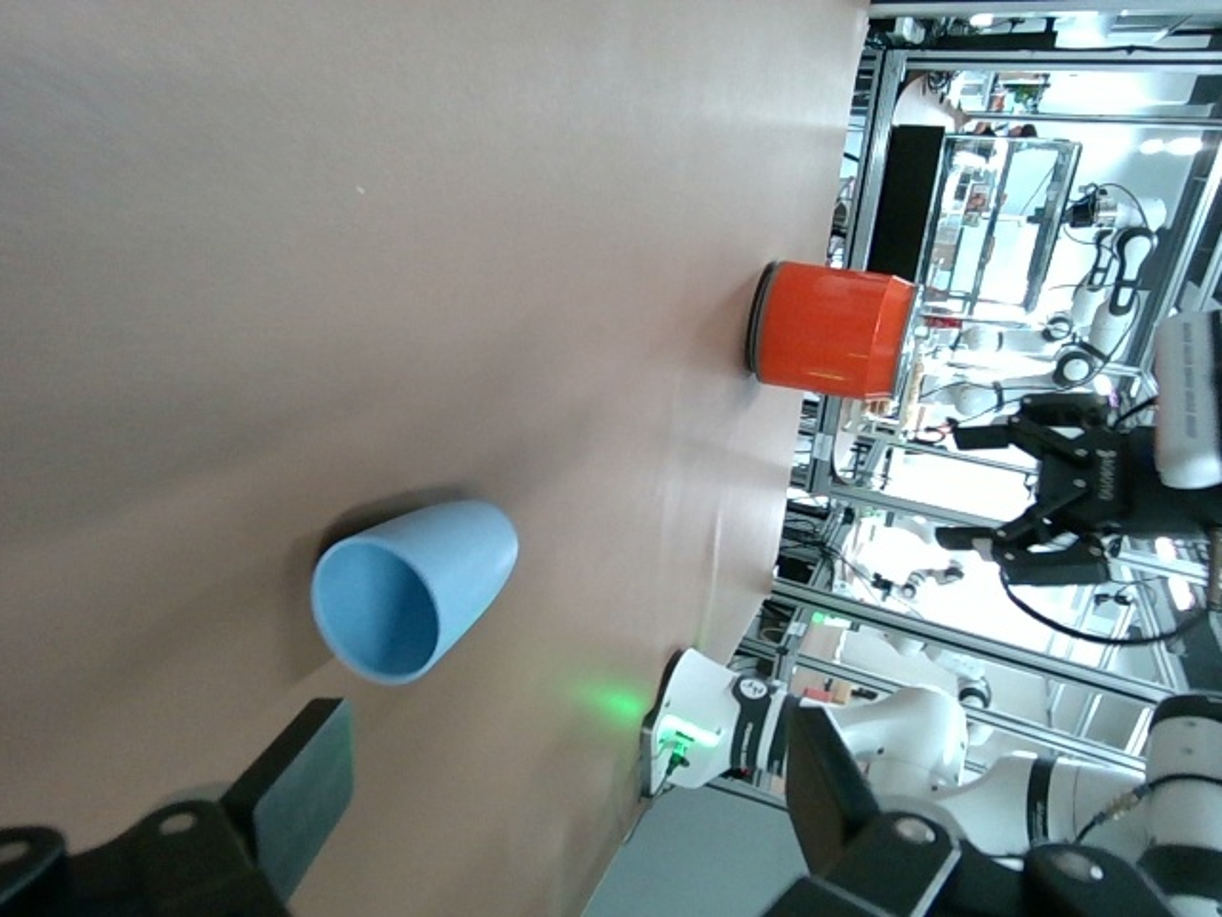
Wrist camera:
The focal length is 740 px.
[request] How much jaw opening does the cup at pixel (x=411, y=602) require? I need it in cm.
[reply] Roughly 7.5 cm.
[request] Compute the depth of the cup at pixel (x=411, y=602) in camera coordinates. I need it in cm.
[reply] Roughly 41.9 cm.
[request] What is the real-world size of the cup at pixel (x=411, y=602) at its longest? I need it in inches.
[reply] Roughly 4.8 in.
